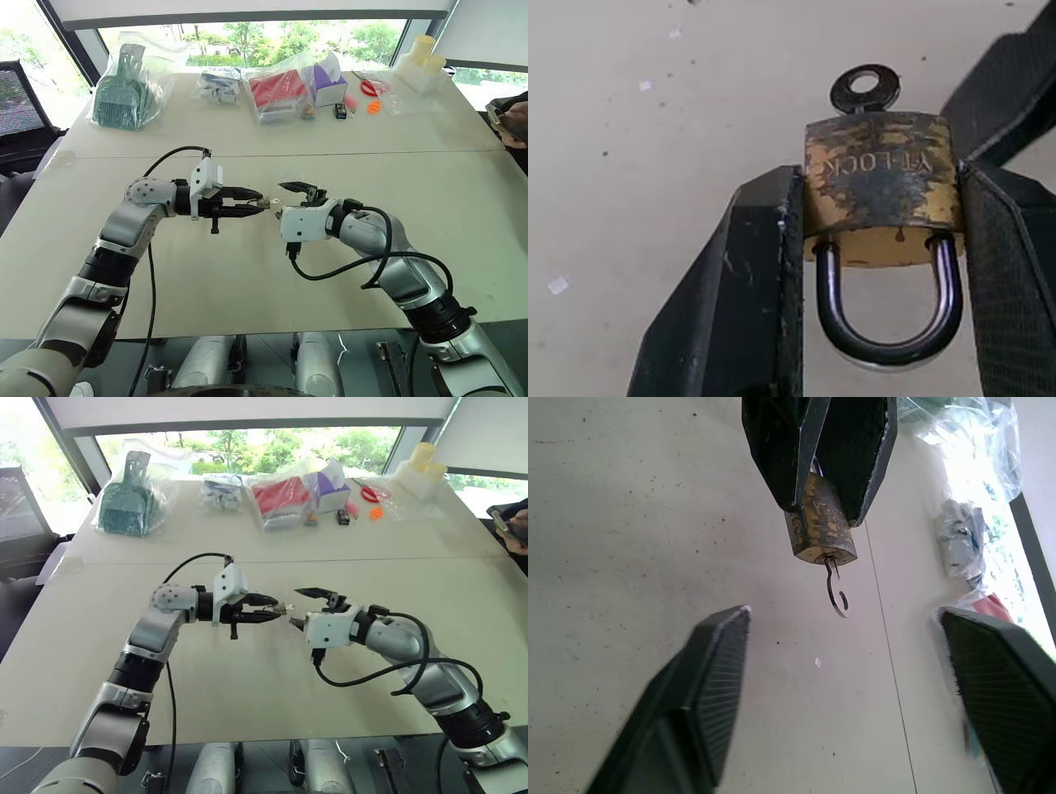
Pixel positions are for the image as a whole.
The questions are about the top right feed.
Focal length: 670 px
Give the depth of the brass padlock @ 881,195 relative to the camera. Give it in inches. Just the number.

3.6

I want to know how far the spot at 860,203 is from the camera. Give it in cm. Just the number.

9.3

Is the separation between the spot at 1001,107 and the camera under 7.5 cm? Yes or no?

no

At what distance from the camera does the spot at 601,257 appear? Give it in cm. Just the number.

20.5

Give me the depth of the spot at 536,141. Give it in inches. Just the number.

9.6

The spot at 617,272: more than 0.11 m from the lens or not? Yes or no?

yes

